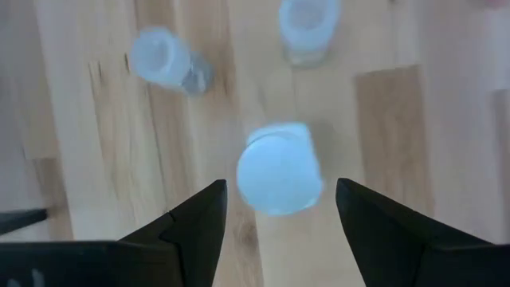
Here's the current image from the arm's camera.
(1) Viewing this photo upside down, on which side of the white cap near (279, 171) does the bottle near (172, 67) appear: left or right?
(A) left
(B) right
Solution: (B)
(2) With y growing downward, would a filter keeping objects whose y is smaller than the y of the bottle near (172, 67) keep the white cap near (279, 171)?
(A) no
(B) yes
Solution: (A)
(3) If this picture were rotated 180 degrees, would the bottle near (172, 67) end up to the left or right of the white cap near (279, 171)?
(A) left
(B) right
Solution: (B)
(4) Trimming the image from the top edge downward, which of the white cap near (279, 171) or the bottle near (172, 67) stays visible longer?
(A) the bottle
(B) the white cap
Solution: (B)
